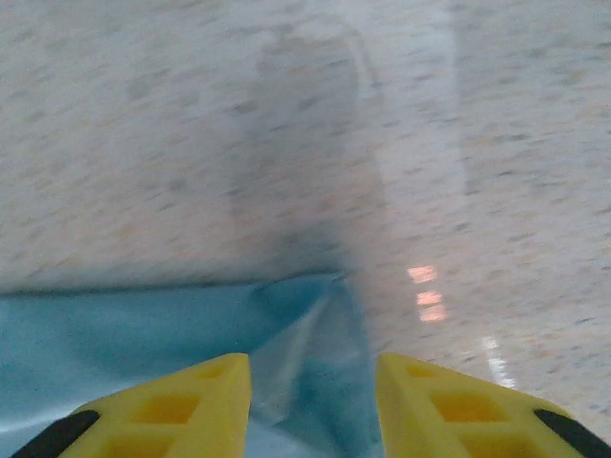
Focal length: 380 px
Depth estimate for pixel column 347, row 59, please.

4.4 inches

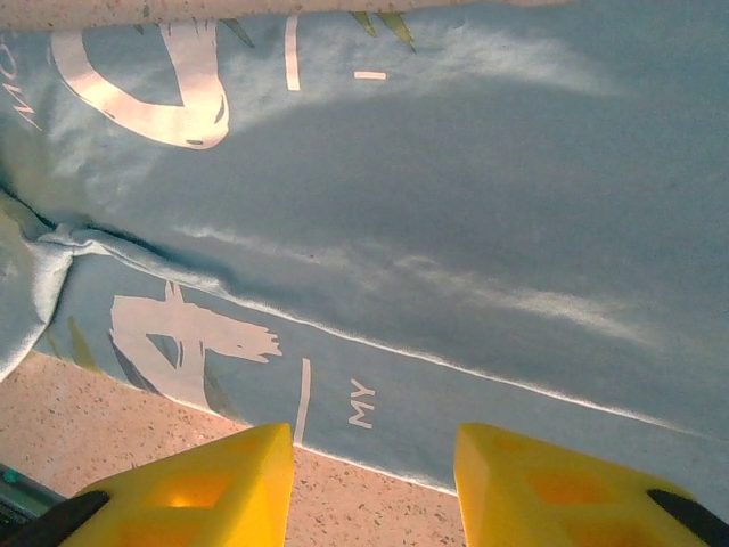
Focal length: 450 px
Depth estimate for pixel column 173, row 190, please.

8.9 inches

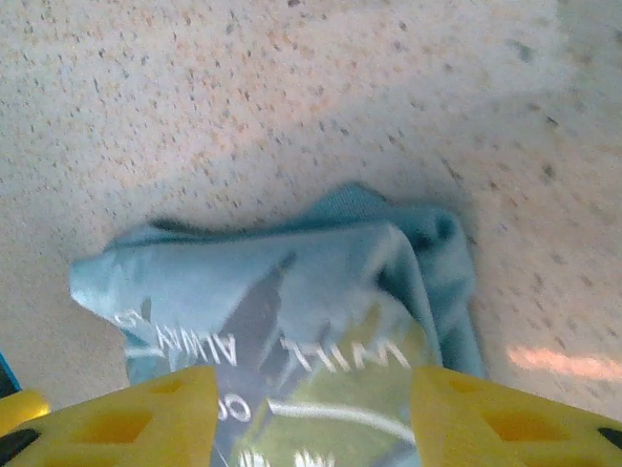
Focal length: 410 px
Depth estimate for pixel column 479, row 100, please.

4.4 inches

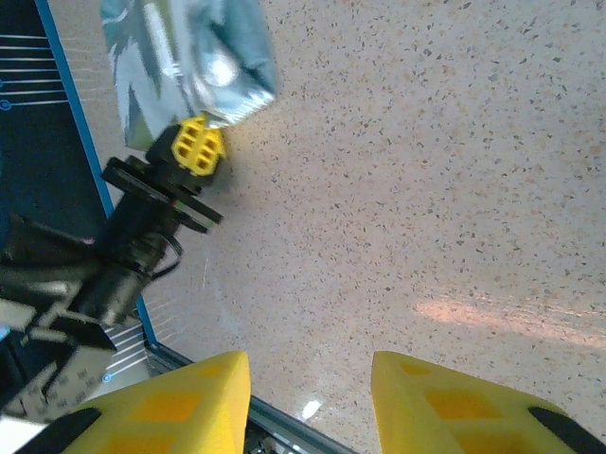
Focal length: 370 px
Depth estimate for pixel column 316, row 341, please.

14.2 inches

